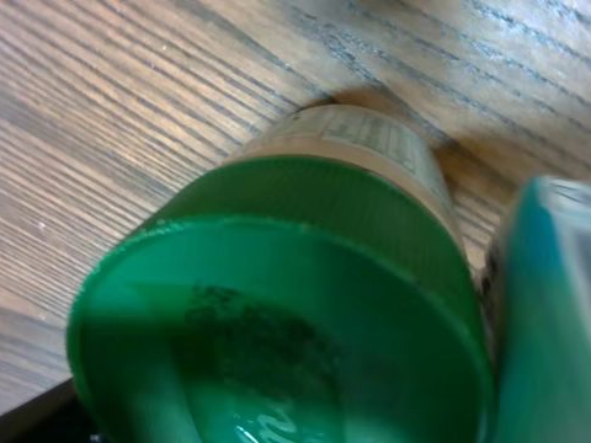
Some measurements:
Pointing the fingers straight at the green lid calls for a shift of one centimetre to the left and four centimetres up.
